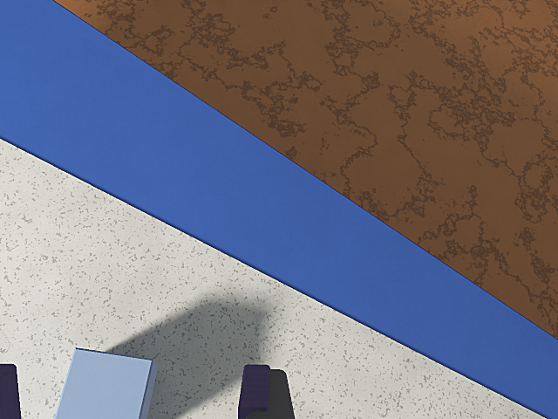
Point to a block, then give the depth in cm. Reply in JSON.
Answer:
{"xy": [106, 386], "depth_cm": 20.9}

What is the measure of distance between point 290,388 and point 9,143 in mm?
229

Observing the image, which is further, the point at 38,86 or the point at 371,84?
the point at 371,84

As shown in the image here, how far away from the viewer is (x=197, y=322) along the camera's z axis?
10.82 inches

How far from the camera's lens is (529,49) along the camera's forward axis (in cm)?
170.5

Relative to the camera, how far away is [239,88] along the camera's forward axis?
4.575 feet

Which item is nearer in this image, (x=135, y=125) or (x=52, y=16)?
(x=135, y=125)

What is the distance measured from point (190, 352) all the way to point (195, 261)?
54 mm

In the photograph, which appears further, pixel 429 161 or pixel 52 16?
pixel 429 161

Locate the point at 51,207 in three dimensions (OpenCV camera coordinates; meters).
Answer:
(-0.138, -0.001, 0.284)

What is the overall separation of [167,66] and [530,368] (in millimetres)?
1287

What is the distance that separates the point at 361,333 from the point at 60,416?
0.171 meters

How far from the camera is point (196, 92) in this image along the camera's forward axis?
4.462 feet

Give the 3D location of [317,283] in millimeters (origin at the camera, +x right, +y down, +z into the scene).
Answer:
(25, 47, 300)

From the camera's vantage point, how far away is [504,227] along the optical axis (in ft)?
4.555

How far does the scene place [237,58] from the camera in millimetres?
1436

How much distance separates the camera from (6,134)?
0.976 ft

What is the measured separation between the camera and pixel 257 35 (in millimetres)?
1485
